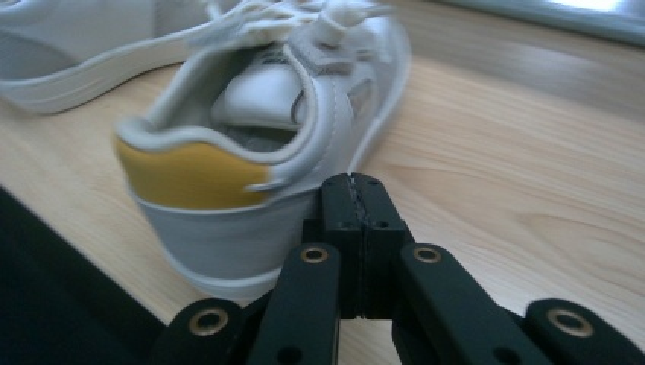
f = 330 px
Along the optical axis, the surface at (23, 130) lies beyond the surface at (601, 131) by 2.9 centimetres.
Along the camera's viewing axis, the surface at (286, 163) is 8.8 centimetres out.
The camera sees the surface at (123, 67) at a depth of 19.1 centimetres.
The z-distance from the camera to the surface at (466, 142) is 15.6 centimetres.
